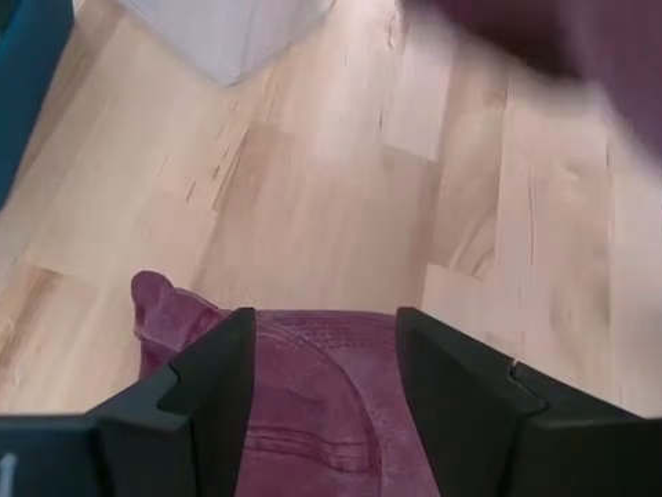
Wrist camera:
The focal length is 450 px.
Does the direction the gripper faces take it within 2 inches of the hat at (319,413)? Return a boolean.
false
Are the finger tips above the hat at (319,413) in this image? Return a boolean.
True.
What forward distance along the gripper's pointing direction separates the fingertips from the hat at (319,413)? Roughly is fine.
9 centimetres.
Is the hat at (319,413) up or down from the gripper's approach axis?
Down.
